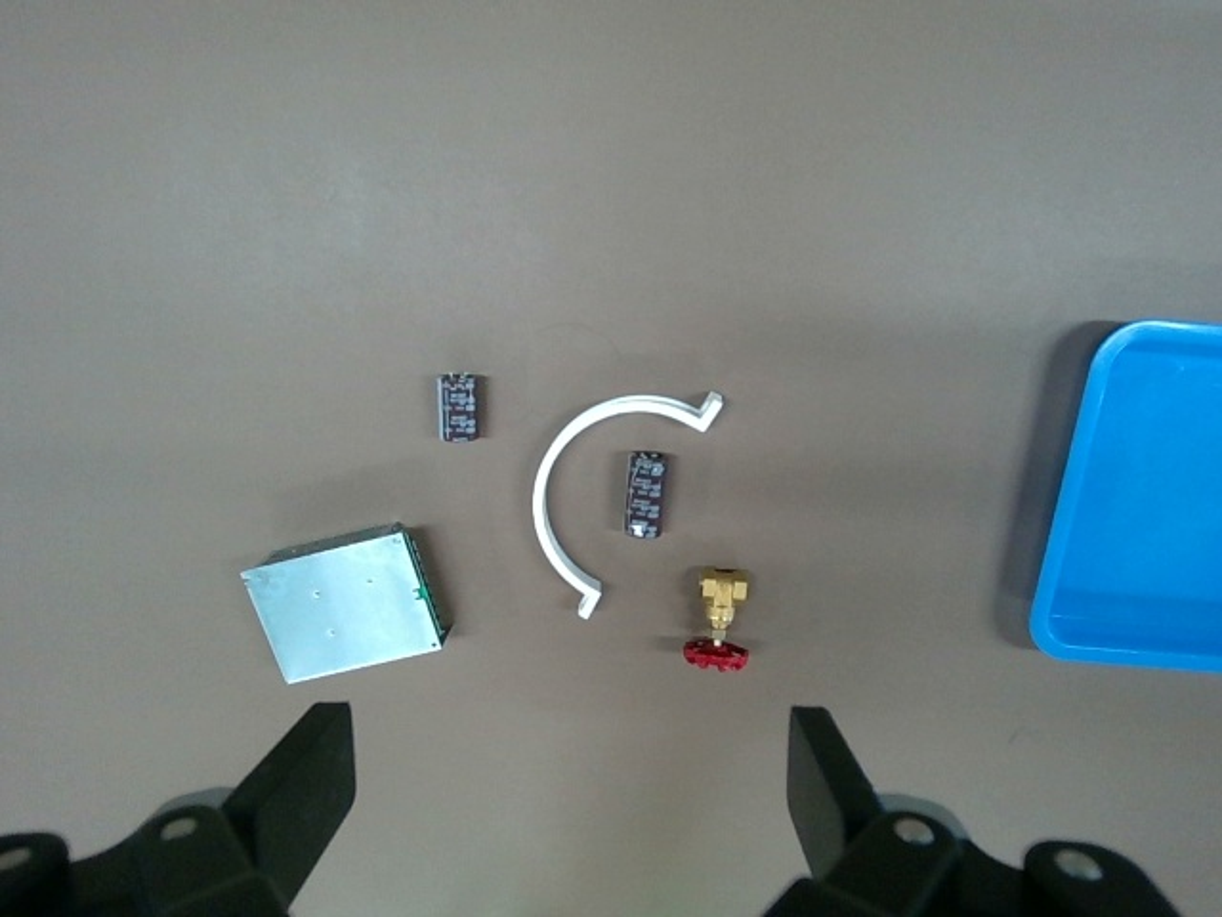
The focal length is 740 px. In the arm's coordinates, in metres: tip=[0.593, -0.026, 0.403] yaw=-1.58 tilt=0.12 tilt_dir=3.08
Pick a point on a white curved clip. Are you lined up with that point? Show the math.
White curved clip: at (697, 419)
Spot straight below the gripper: (606, 436)
Offset right in the picture ≈ 0.068 m
Offset up in the picture ≈ 0.016 m
Picture right, in the arm's axes = (cos(yaw), sin(yaw)) = (cos(-1.58), sin(-1.58)) = (-0.009, -1.000)
Picture up, in the arm's axes = (-sin(yaw), cos(yaw)) = (1.000, -0.009)
Move = offset right × picture right + offset up × picture up = 0.068 × (-0.009, -1.000) + 0.016 × (1.000, -0.009) = (0.015, -0.068) m
Goal = tip + move = (0.593, -0.026) + (0.015, -0.068) = (0.608, -0.094) m
Distance to move = √(0.015² + (-0.068)²) = 0.070 m
Lined up (within 0.02 m)? 0.070 ≥ 0.02, so no
